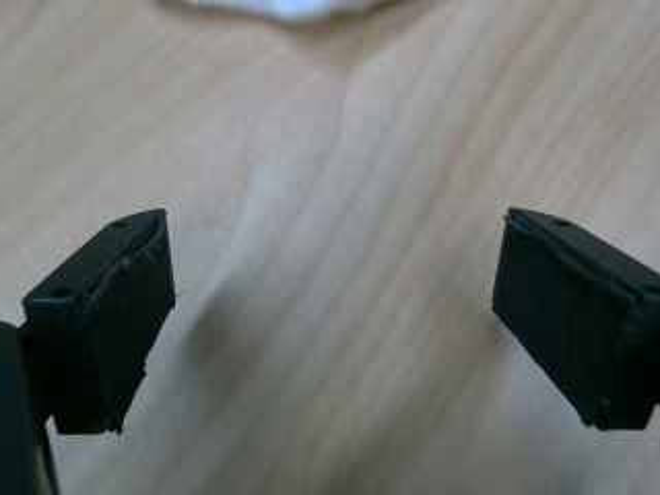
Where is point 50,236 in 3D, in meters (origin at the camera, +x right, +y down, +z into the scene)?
(-0.076, -0.003, 0.117)

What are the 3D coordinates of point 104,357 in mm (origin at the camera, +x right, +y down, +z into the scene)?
(-35, 17, 67)

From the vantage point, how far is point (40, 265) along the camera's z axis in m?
0.114

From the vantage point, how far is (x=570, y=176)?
0.122 meters

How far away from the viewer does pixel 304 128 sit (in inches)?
5.04

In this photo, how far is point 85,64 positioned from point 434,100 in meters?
0.109

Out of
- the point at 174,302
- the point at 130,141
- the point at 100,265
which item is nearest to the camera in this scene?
the point at 100,265

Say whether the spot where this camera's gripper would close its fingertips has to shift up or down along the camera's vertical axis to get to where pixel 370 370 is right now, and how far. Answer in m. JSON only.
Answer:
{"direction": "down", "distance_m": 0.026}

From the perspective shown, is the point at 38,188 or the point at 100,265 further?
the point at 38,188

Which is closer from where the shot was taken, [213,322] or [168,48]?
[213,322]

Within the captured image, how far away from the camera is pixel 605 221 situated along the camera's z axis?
11.7 cm

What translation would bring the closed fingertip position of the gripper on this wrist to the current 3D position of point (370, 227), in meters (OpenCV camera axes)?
(0.007, -0.007, 0.005)

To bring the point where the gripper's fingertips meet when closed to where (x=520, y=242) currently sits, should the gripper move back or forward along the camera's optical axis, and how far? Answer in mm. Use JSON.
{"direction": "back", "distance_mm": 26}

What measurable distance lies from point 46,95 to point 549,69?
6.02 inches

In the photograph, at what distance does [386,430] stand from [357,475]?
1.1 centimetres

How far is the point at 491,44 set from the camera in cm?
13.8

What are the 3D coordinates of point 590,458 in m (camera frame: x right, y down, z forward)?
(0.055, 0.045, 0.098)

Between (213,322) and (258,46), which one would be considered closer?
(213,322)

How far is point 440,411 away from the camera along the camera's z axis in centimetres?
10.1

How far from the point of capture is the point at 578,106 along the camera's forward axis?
130 mm

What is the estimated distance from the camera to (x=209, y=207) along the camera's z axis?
0.392ft

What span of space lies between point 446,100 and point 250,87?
0.190 feet

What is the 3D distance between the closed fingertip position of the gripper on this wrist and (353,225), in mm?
10

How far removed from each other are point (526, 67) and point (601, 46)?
24 mm

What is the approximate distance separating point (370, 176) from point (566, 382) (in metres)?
0.068

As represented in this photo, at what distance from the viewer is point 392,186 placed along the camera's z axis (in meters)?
0.121

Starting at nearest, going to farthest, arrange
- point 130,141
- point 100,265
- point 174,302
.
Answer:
point 100,265 → point 174,302 → point 130,141
